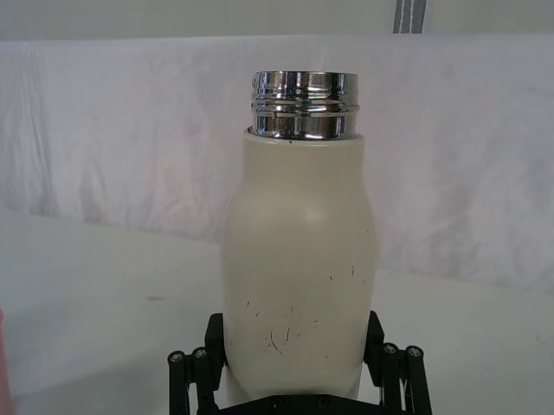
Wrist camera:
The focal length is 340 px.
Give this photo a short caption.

Cream bottle between black gripper fingers

How far away from the viewer does the surface at [197, 214] sit in m? A rough figure will do. Answer in a sentence.

It's roughly 0.60 metres from the lens.

From the camera, how far is the thermos seen at [299, 285] in m? A rough figure will do. Answer in a sentence.

Its depth is about 0.13 metres.

Please tell me the depth of the surface at [28, 307] as seen from the camera. Answer in m. A rough figure will do. Answer in a sentence.

Its depth is about 0.36 metres.

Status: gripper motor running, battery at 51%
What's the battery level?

51%

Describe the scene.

A cream-colored bottle with a shiny metal neck and no cap stands between two black gripper fingers. Its surface has small dark scratches. Behind it are a pale surface and a wrinkled white cloth, with a bit of something pinkish-red at the left edge.

does the camera sit more than 0.2 metres from the surface at [516, 86]
Answer yes or no.

Yes

